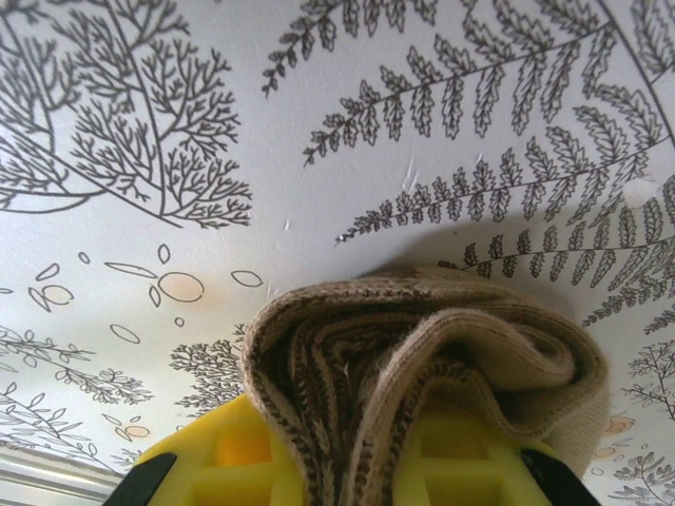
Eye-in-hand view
Please tell me the depth of the point at [242, 152] as seen from the camera. Use millimeters. Roughly is fine. -> 64
Which of the point at [210, 166] and the point at [25, 361] is the camera farther from? -> point at [25, 361]
What's the distance between the point at [210, 166] and the point at [18, 441]? Use millimeters. Roughly is fine. -> 125
